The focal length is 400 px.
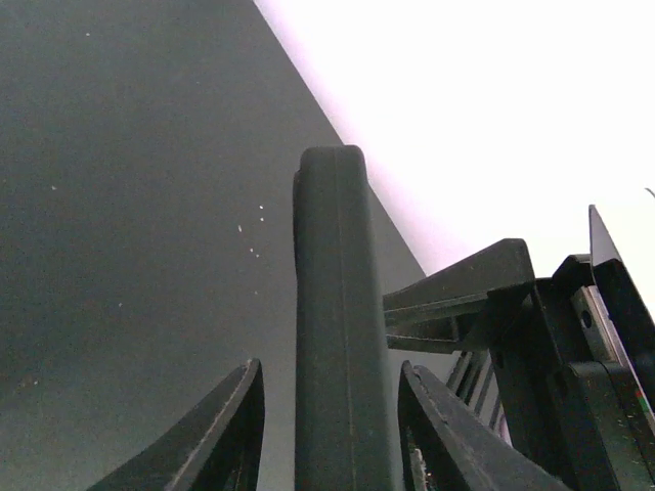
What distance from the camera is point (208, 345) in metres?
0.273

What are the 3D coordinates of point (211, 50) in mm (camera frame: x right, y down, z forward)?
(-128, -216, 435)

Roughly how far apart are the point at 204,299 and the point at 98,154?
12.5 centimetres

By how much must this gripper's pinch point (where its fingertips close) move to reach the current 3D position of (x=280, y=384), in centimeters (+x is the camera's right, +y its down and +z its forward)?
(-3.6, 6.8, 20.4)

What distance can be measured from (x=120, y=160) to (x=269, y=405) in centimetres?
20.7

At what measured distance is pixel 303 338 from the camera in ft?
0.255

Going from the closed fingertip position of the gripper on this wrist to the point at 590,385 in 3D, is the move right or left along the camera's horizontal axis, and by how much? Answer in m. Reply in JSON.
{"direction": "right", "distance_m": 0.076}

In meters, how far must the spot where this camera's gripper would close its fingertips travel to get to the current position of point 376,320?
0.026

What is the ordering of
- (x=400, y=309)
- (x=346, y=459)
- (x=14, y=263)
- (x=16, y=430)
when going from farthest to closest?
(x=14, y=263) → (x=16, y=430) → (x=400, y=309) → (x=346, y=459)

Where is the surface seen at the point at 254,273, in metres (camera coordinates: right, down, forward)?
(-0.061, 0.021, 0.332)

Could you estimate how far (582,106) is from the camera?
464 mm

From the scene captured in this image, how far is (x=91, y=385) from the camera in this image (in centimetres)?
21.2

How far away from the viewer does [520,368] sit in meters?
0.157

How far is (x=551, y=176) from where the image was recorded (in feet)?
1.646

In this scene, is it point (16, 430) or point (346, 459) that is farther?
point (16, 430)

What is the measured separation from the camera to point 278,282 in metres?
0.348

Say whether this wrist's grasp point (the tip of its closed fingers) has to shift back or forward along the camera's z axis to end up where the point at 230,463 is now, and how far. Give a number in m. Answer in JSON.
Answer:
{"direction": "back", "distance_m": 0.026}

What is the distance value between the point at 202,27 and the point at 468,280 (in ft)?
1.446

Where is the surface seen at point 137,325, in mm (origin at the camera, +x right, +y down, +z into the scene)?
(-117, 47, 244)

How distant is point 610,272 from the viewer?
12.7 cm

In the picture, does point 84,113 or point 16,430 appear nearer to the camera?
point 16,430

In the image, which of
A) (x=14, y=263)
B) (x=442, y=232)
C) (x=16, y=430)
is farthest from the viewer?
(x=442, y=232)

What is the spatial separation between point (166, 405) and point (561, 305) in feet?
0.701

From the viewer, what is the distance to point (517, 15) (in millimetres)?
470

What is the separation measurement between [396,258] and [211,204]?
264mm

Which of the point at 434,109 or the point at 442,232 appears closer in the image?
the point at 434,109

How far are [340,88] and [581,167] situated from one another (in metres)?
0.347
